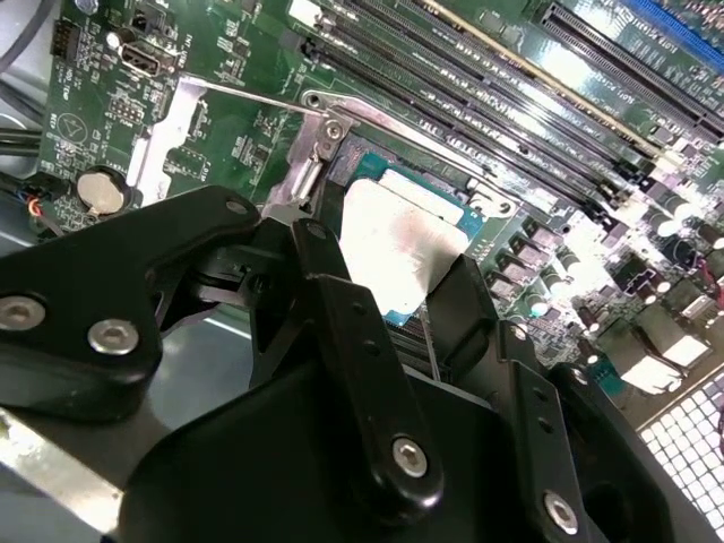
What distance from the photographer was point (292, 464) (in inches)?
2.52

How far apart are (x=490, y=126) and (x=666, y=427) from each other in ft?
0.544

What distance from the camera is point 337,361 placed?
7.6 cm

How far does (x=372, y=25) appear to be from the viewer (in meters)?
0.160

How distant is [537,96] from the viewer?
0.567 ft

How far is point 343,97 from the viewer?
6.93 inches

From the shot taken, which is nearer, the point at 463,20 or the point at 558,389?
the point at 558,389

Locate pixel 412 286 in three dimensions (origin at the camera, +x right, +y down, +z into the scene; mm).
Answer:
(18, 7, 159)

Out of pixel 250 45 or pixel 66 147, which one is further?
pixel 66 147

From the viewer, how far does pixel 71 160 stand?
0.638ft

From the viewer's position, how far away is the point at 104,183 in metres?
0.193

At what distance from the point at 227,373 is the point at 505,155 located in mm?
158

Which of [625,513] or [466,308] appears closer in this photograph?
[625,513]

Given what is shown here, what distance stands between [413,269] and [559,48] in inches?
3.93

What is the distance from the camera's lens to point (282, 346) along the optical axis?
96 mm

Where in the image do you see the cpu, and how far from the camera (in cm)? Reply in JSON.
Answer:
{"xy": [397, 243], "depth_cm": 14.9}

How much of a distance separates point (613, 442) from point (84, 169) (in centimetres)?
21.9

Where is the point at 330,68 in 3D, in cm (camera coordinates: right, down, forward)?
(-1.1, -7.7, 17.2)
